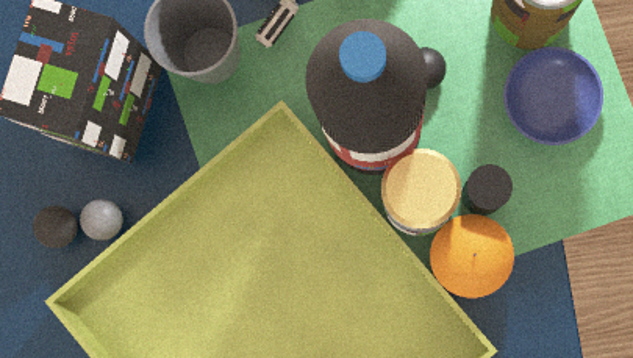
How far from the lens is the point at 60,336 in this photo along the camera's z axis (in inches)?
37.94

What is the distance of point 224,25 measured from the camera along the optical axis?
95.9cm

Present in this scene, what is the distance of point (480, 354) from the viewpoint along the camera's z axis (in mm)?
917

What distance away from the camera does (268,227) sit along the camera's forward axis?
0.955m

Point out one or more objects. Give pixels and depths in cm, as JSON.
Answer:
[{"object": "tray", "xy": [269, 329], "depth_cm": 94.5}, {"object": "ball", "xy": [55, 227], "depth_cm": 93.5}, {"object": "bottle", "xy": [368, 93], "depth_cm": 68.1}, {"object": "cup", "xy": [194, 33], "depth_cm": 97.9}]

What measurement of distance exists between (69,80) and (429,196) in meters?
0.300

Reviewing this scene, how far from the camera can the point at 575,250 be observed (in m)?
1.709

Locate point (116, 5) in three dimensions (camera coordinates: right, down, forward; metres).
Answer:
(-0.192, -0.166, 0.993)

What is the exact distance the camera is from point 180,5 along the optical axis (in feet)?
3.012

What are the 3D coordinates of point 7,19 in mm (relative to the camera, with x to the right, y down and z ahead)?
(-298, -153, 1000)

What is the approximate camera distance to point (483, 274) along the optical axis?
0.872 m

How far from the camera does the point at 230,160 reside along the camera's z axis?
96.2 centimetres
